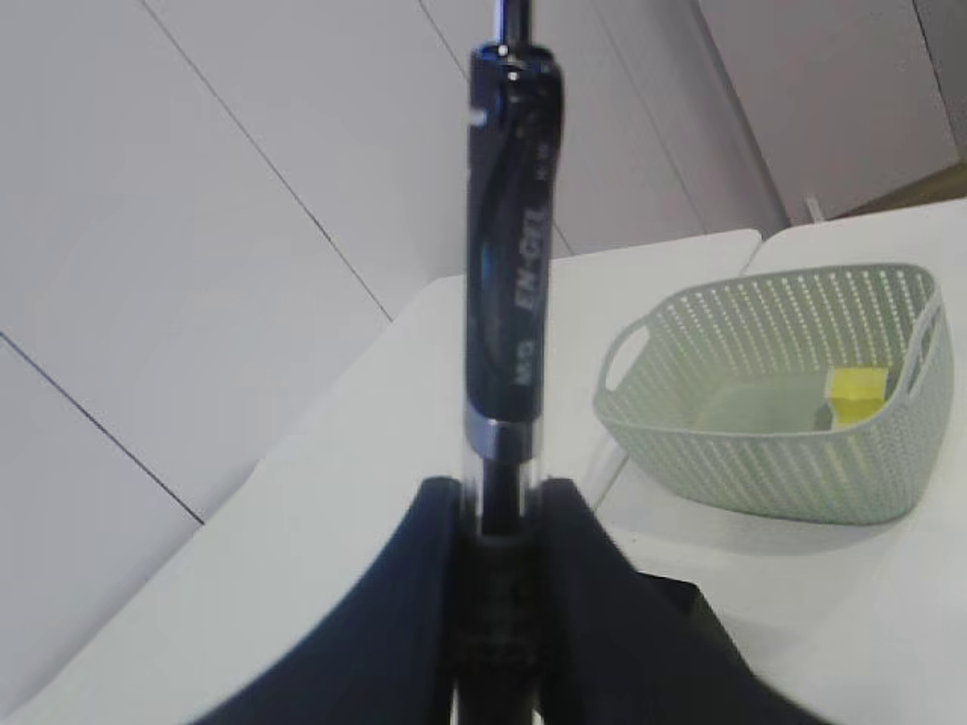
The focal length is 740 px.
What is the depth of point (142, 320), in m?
0.909
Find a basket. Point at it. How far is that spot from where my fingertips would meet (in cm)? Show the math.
Where the fingertips would meet: pixel (498, 533), depth: about 12.0 cm
Basket: pixel (760, 333), depth: about 56.5 cm
Forward = object depth - fingertip depth = 56.5 - 12.0 = 44.5 cm
Right of the fingertips: about 20.7 cm
Down from the fingertips: about -3.5 cm
Distance = sqrt(forward^2 + right^2 + down^2) = sqrt(44.5^2 + 20.7^2 + (-3.5)^2) = 49.2 cm
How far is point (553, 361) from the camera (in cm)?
78.8
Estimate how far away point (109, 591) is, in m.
0.889
